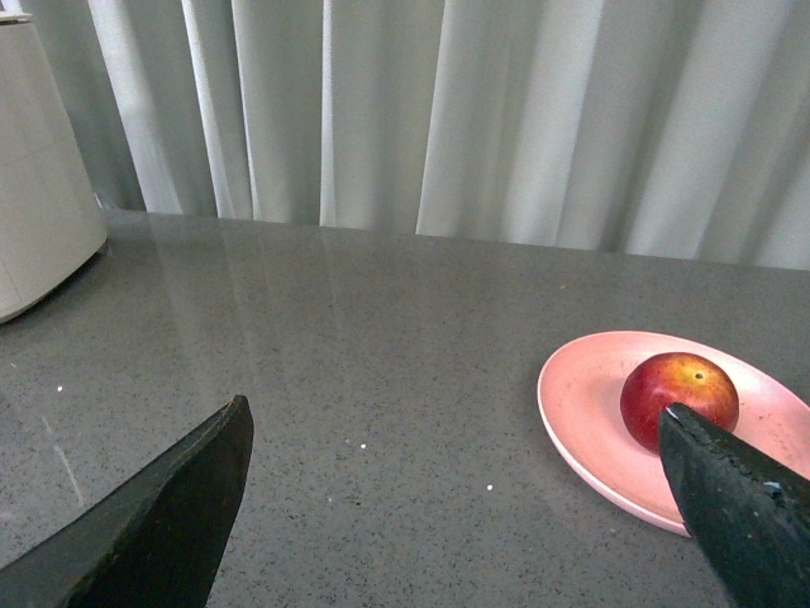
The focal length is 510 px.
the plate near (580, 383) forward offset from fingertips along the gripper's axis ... 29.0cm
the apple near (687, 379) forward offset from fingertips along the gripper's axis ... 21.7cm
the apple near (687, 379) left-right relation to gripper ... right
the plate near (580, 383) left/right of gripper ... right
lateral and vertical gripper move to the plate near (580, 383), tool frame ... 15.3cm right, then 21.9cm down
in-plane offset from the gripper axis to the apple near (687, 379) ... 20.1cm right, then 15.9cm down
